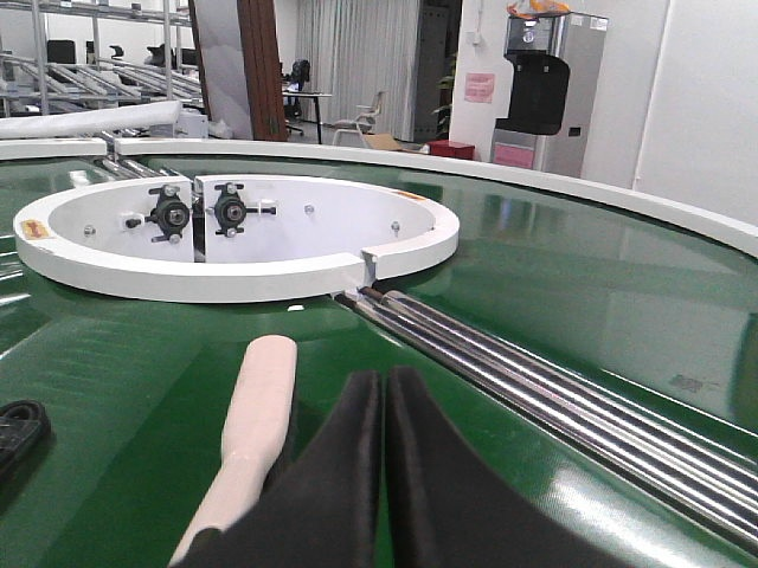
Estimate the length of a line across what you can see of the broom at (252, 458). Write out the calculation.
Real span: about 3.1 cm
Edges: (220, 447), (272, 466)
Apparent span = sqrt((272 - 220)^2 + (466 - 447)^2) = 55 px
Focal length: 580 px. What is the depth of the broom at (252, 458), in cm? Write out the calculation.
Depth = focal length * real span / apparent span = 580 * 3.1 / 55 = 32.7 cm
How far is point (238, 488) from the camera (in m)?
0.27
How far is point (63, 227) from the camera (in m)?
0.83
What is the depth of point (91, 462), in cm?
38.2
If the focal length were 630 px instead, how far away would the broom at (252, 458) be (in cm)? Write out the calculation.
Depth = focal length * real span / apparent span = 630 * 3.1 / 55 = 35.5 cm
